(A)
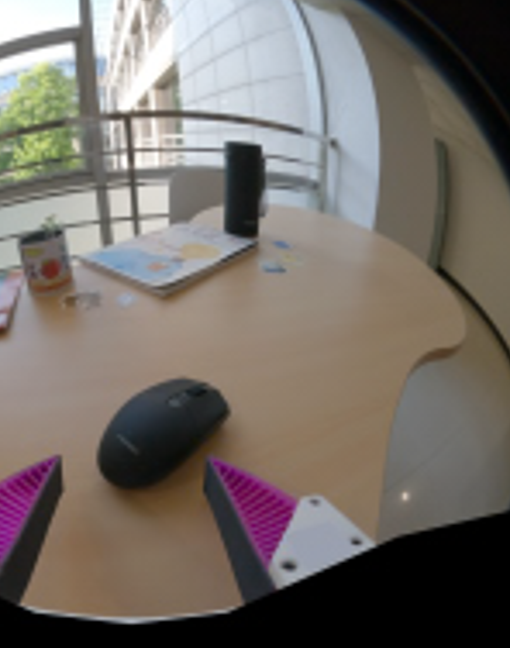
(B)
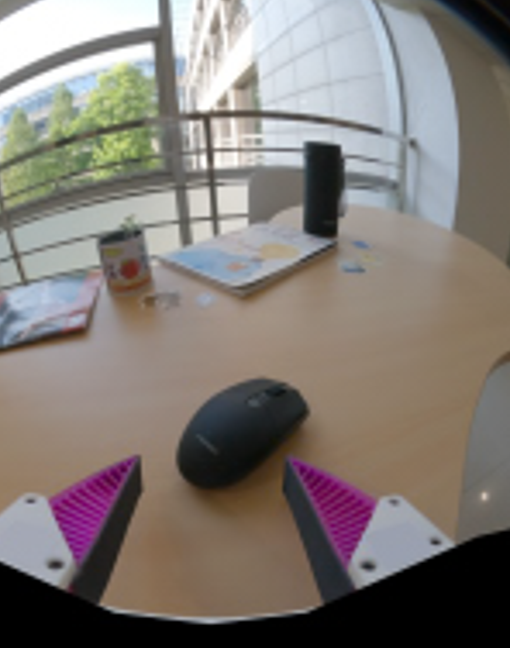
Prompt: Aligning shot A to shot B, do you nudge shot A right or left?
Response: Right.

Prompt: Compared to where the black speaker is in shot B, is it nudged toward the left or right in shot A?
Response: Left.

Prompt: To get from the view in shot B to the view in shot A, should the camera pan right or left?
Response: Right.

